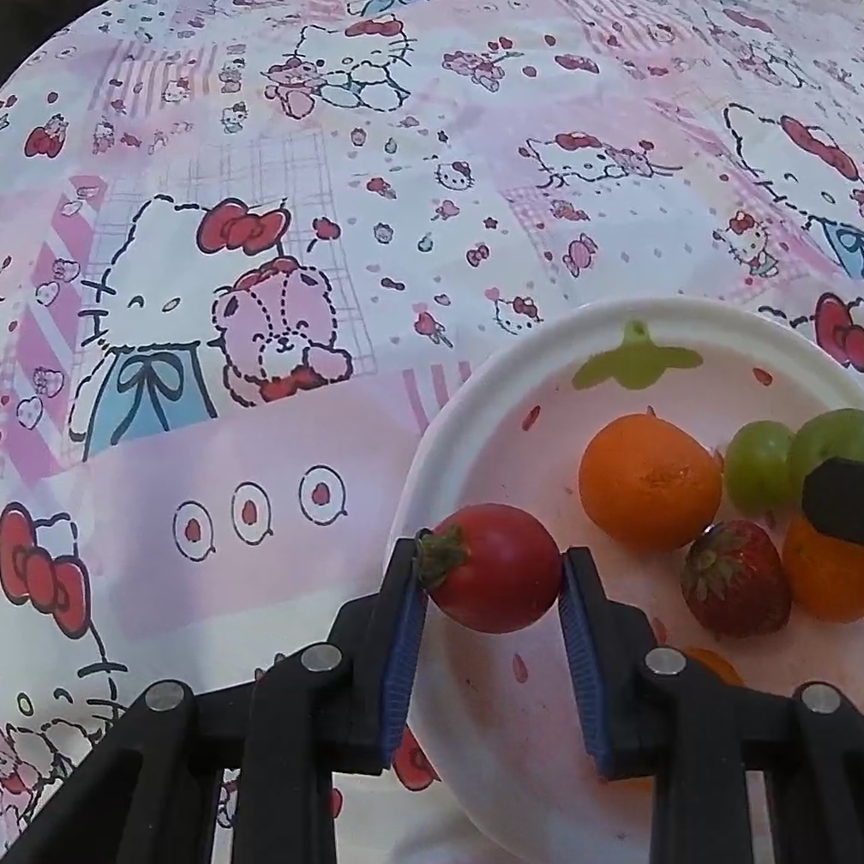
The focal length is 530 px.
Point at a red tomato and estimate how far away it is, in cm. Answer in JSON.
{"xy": [498, 578], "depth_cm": 10.3}
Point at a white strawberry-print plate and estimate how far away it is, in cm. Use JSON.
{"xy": [513, 375], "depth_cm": 16.5}
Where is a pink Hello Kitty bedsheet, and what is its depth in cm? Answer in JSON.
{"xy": [231, 263], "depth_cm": 18.1}
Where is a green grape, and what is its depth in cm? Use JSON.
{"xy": [758, 465], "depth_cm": 15.9}
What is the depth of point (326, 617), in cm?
14.0
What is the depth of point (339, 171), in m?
0.213
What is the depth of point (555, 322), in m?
0.170
